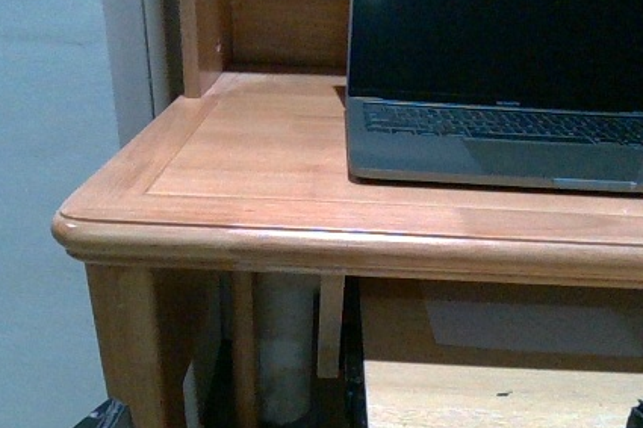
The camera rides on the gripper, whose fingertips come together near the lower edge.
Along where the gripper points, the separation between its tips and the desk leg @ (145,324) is 227 mm.
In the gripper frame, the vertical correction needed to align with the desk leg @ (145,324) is 124 mm down.
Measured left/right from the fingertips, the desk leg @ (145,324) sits 118 mm to the left.
